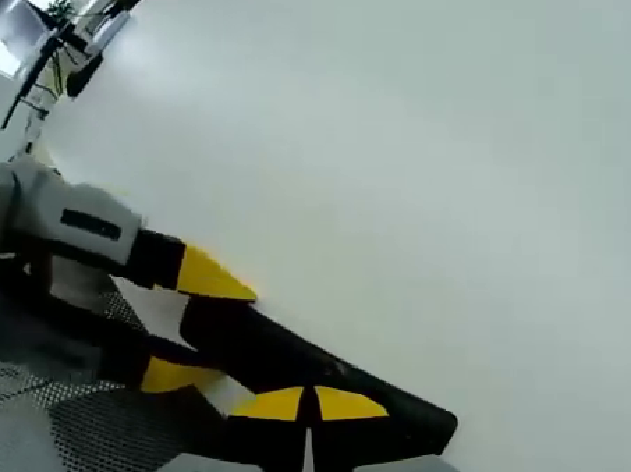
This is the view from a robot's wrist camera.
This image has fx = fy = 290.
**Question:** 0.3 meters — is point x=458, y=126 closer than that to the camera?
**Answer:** yes

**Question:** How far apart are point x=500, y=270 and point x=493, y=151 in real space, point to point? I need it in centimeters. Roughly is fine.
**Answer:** Straight-line distance, point x=500, y=270 to point x=493, y=151: 7 centimeters.

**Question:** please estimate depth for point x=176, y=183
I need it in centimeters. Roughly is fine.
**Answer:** Point x=176, y=183 has a depth from the camera of 20 centimeters.

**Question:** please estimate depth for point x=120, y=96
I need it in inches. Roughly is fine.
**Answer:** The distance between the lens and point x=120, y=96 is 11 inches.

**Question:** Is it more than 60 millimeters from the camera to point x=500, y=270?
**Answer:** yes

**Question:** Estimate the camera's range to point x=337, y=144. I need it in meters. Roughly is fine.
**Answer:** Relative to the camera, point x=337, y=144 sits at a depth of 0.17 meters.

